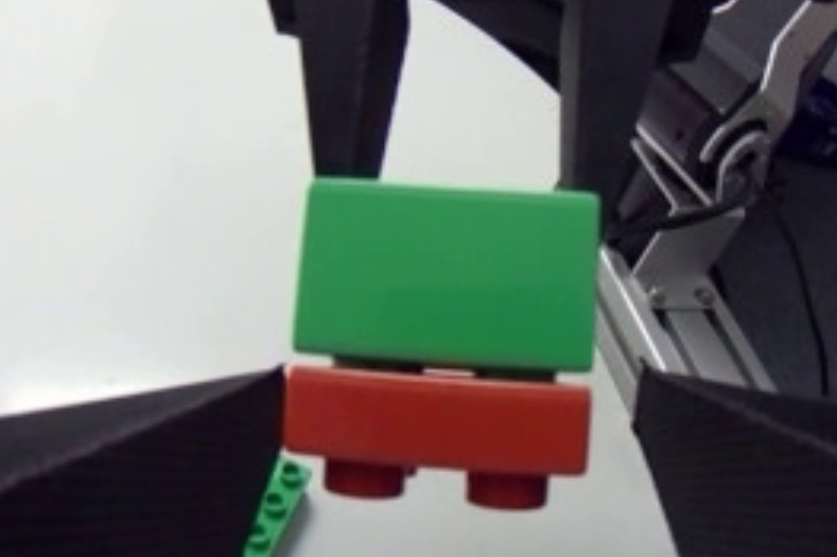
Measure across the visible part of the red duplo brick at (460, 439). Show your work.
Physical size ~ 3.2 cm
Endpoints: (284, 427), (586, 448)
Size in the image = sqrt((586 - 284)**2 + (448 - 427)**2) = 303 px
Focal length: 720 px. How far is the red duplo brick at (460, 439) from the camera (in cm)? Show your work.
Depth = focal length * physical size / size in the image = 720 * 3.2 / 303 = 7.6 cm
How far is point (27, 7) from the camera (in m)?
0.493
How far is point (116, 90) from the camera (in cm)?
45.3
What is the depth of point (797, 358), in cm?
158.4
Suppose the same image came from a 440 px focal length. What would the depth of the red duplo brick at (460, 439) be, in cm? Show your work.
Depth = focal length * physical size / size in the image = 440 * 3.2 / 303 = 4.6 cm
